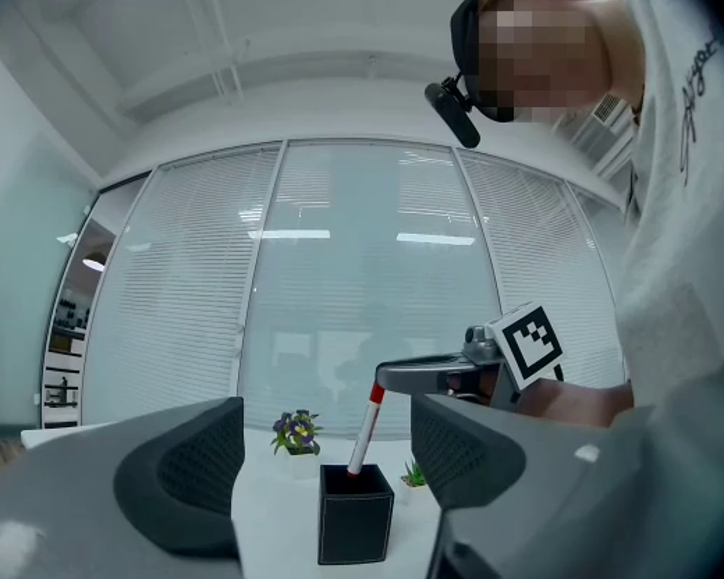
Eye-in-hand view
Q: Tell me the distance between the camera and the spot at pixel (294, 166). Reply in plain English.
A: The camera is 41.8 inches from the spot at pixel (294, 166).
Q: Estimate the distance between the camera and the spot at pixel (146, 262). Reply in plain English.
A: Looks like 31.4 inches.
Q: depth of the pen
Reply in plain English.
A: 8.7 inches, roughly.
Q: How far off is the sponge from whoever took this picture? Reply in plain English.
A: I can't answer that: there isn't a sponge in the photo.
